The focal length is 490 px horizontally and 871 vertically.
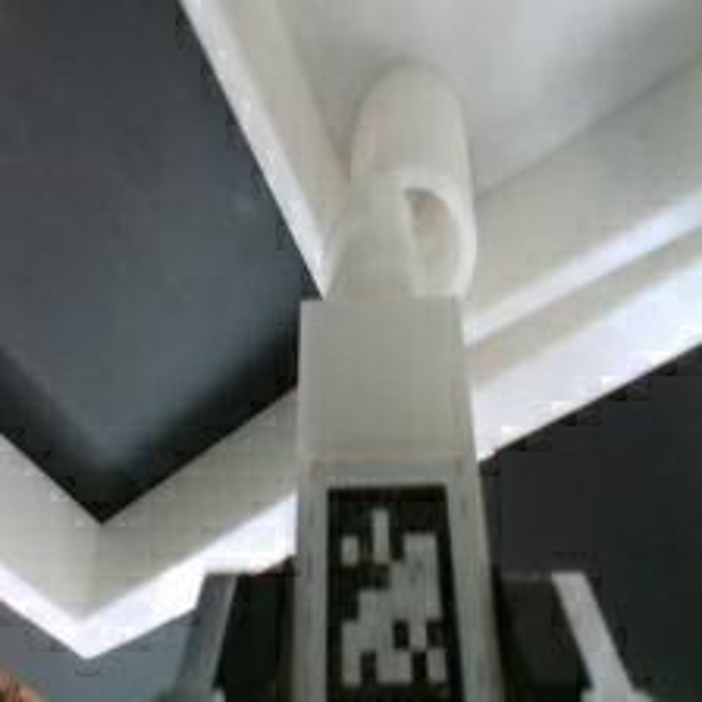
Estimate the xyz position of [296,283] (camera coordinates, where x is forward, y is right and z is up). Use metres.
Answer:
(0.178, -0.022, 0.013)

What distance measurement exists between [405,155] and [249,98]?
0.037m

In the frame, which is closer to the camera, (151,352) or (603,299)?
(603,299)

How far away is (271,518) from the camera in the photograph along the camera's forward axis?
0.189 m

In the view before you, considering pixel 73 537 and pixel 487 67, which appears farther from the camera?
pixel 73 537

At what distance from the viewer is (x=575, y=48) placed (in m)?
0.130

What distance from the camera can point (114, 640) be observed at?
0.246 m

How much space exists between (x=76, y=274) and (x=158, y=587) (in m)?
0.084

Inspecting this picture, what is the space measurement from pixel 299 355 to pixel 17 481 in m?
0.143

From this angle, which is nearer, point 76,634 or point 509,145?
point 509,145

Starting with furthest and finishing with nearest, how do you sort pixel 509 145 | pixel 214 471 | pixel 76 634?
pixel 76 634, pixel 214 471, pixel 509 145

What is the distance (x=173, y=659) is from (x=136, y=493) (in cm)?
12.0

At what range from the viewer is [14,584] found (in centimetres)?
22.3

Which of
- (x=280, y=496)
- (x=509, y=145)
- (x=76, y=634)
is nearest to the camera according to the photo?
(x=509, y=145)

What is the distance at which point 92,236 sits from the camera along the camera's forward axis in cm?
17.3

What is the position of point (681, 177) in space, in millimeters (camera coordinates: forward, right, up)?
(124, 81, 24)

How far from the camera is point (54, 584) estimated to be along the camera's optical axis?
23.5 centimetres

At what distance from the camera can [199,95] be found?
147mm

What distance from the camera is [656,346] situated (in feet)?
0.449

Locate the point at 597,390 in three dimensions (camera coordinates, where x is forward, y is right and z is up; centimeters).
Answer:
(14.6, 7.1, -0.7)

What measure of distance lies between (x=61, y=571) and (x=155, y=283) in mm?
116

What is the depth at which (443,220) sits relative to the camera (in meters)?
0.131

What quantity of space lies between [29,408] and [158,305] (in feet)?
0.264
